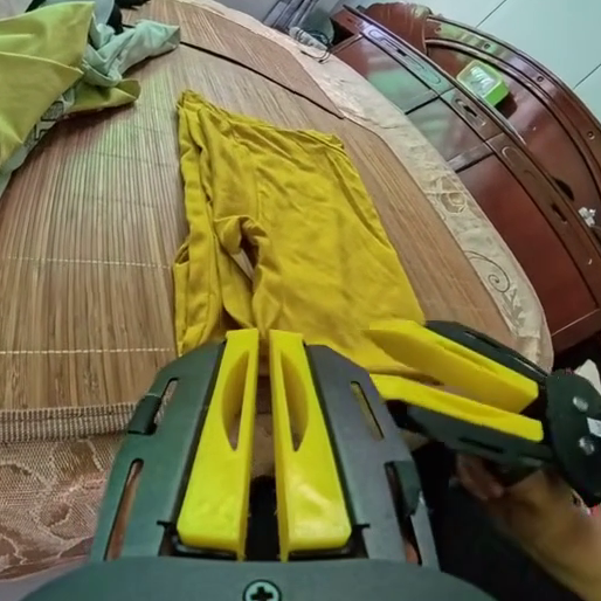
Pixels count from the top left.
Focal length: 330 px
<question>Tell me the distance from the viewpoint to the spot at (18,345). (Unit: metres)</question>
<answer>0.15 m</answer>
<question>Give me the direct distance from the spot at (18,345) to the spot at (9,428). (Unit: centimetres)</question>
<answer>5 cm</answer>
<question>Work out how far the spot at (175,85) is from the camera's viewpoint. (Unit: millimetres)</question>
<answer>486 mm</answer>
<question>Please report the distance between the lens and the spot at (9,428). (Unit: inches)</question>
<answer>5 in</answer>
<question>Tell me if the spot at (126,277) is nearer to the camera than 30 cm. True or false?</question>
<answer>True</answer>
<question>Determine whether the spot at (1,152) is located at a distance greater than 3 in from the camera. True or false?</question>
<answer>True</answer>
